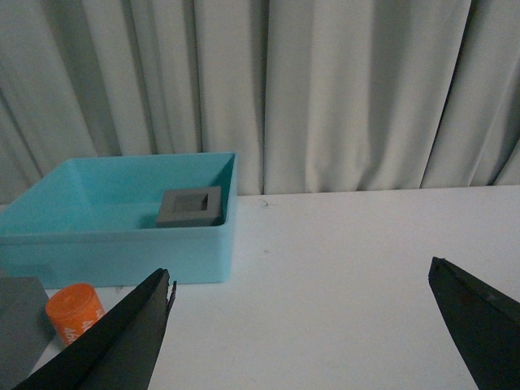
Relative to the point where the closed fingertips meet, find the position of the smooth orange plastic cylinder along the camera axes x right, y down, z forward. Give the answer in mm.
[-192, 86, 219]

